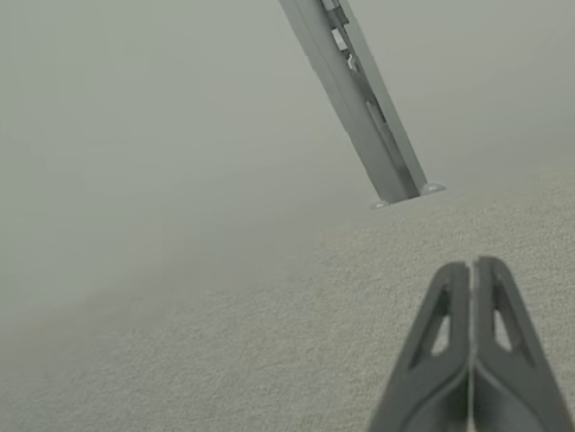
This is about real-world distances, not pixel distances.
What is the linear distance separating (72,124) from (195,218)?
0.662 ft

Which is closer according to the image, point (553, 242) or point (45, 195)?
point (553, 242)

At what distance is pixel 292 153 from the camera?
813 mm

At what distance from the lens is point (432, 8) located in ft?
2.157

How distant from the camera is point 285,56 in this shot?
752mm

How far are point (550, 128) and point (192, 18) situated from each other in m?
0.455

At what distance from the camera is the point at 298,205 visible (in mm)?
850

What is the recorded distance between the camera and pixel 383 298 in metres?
0.353

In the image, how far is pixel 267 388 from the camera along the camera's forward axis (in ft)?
1.100

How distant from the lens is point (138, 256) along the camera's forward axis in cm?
100.3

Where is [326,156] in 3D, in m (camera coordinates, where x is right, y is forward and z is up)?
(0.052, 0.795, 0.080)

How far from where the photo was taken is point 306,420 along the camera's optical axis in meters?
0.293

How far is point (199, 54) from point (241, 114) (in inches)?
3.40

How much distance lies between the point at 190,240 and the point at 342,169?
0.908ft

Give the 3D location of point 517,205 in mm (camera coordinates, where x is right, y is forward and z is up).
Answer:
(148, 365, 7)

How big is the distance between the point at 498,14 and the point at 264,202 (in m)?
0.410

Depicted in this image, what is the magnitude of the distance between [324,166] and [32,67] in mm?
404

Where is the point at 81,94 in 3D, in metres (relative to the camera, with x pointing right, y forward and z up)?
(-0.262, 0.890, 0.161)

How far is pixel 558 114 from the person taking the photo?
0.649m

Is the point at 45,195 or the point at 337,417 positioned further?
the point at 45,195
